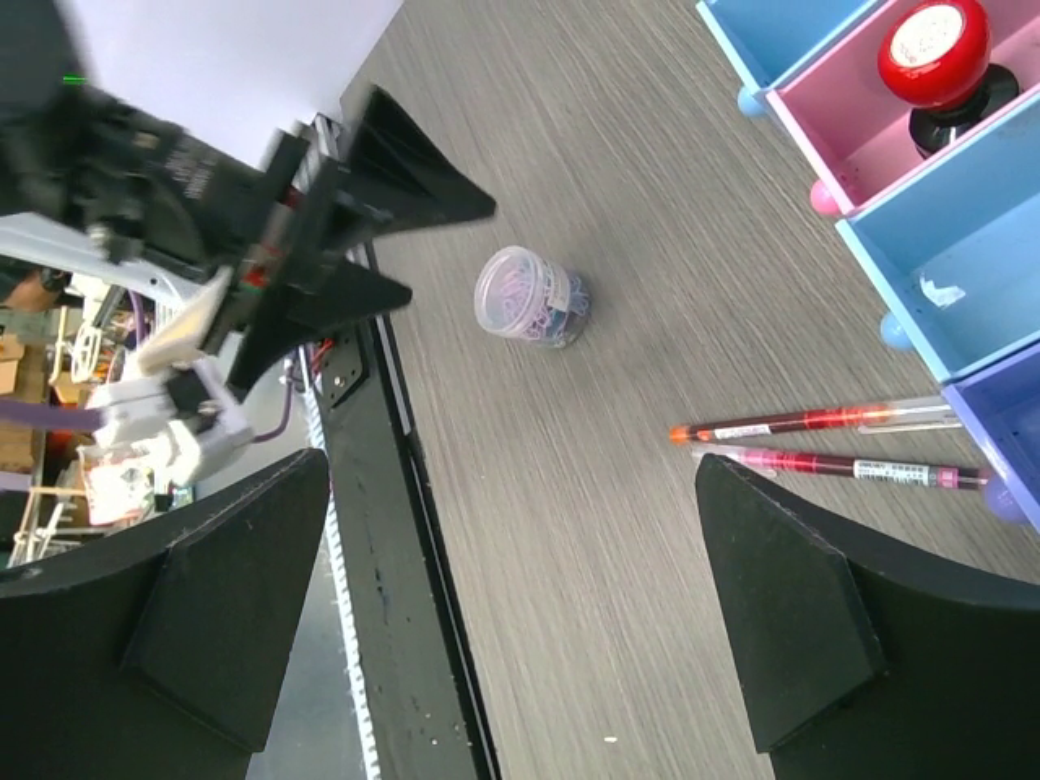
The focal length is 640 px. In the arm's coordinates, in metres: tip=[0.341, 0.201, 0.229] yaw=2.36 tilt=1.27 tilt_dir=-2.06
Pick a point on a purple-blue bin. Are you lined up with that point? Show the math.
Purple-blue bin: pixel (995, 402)
Where the gripper would land if lowered straight down: (819, 521)
Offset right in the picture ≈ 0.079 m
Offset up in the picture ≈ 0.038 m
Picture right, in the arm's axes = (cos(yaw), sin(yaw)) = (cos(2.36), sin(2.36)) = (-0.710, 0.704)
Picture up, in the arm's axes = (-sin(yaw), cos(yaw)) = (-0.704, -0.710)
Move = offset right × picture right + offset up × picture up = 0.079 × (-0.710, 0.704) + 0.038 × (-0.704, -0.710) = (-0.083, 0.029) m
Goal = tip + move = (0.341, 0.201) + (-0.083, 0.029) = (0.258, 0.230) m
Length of the move = √((-0.083)² + 0.029²) = 0.088 m
Lined up (within 0.02 m)? 0.088 ≥ 0.02, so no
